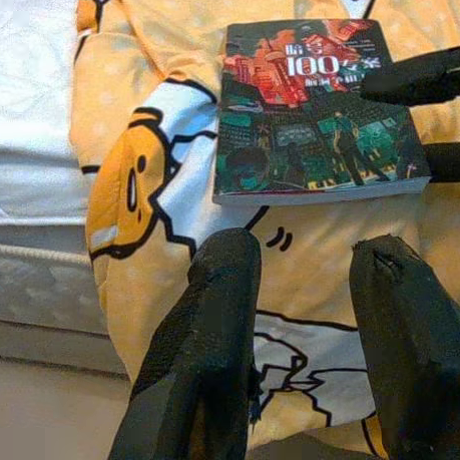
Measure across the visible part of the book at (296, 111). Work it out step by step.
True size ≈ 13.7 cm
Edge pixels: (218, 114), (407, 109)
Size in pixels = √((407 - 218)² + (114 - 109)²) = 189 px
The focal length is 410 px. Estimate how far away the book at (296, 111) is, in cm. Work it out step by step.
Depth = focal length × true size / size in pixels = 410 × 13.7 / 189 = 29.7 cm
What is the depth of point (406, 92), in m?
0.246
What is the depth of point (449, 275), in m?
0.302
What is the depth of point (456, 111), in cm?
32.1
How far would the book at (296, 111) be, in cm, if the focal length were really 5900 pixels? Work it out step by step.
Depth = focal length × true size / size in pixels = 5900 × 13.7 / 189 = 427.7 cm
